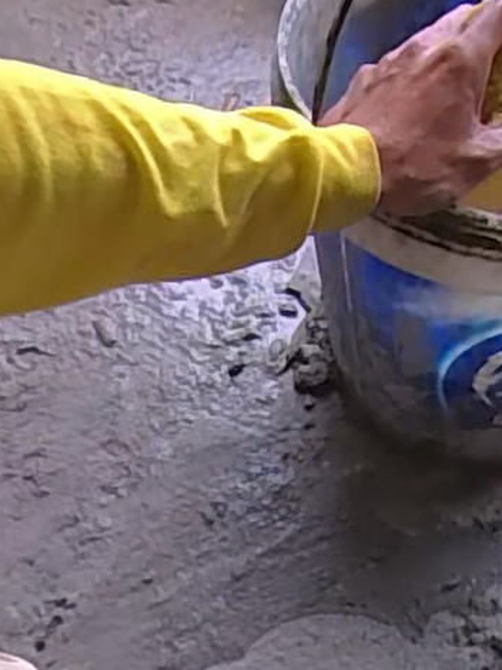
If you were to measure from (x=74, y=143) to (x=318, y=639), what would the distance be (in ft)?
1.395

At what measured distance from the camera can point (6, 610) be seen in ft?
2.279

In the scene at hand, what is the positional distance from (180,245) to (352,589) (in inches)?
14.84

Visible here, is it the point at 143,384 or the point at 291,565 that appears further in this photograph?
the point at 143,384

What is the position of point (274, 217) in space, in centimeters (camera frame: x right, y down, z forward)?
(1.2, -5.3, 41.3)

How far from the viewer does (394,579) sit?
0.674m

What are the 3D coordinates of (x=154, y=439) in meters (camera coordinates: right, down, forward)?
(-0.077, 0.087, 0.758)

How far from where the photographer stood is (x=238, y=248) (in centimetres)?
42.0

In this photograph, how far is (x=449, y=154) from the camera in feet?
1.428

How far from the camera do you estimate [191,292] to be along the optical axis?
847mm

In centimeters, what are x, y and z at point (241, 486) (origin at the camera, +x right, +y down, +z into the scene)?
(-0.6, 12.3, 72.8)

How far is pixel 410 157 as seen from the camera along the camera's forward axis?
432mm

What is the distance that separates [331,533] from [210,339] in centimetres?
21.7

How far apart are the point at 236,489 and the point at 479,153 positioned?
37.8 centimetres

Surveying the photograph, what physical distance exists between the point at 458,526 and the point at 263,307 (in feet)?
0.898

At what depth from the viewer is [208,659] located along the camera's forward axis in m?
0.650

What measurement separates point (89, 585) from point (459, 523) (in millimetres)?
289

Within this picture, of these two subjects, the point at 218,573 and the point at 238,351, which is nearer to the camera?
the point at 218,573

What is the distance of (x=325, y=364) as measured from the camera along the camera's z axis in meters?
0.776

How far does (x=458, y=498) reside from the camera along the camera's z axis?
2.326 ft
